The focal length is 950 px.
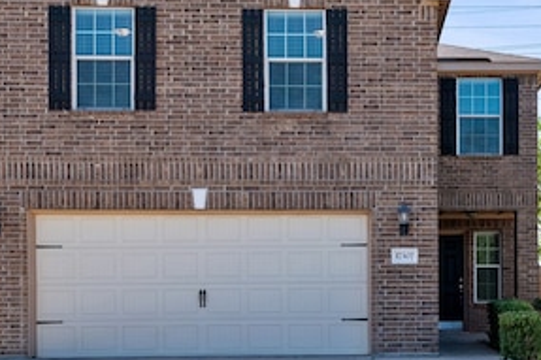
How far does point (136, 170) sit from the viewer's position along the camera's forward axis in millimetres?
14289

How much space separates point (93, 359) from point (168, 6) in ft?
17.8

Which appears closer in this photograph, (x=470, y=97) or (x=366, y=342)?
(x=366, y=342)

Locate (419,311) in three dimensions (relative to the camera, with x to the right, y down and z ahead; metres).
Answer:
(2.24, 1.98, 14.12)

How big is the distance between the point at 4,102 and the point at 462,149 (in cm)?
922

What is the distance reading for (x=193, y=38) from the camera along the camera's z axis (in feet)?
47.4

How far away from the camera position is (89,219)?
1443cm

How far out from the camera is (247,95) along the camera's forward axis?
14.4 meters

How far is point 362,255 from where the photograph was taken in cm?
1427

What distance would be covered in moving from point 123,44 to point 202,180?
239 cm

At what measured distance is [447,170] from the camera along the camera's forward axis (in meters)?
19.0

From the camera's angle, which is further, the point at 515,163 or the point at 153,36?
the point at 515,163

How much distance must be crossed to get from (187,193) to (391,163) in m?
3.09

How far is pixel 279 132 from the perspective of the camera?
14.3 metres

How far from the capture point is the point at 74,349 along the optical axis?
47.0 ft

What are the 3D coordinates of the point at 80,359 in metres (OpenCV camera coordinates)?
(-2.84, 2.68, 14.20)

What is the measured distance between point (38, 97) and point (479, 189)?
9.08 m

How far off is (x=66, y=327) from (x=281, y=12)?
577cm

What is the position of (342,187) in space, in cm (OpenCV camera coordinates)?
(108, 11, 1423)

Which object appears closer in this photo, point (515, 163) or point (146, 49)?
point (146, 49)

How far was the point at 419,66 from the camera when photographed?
47.2ft
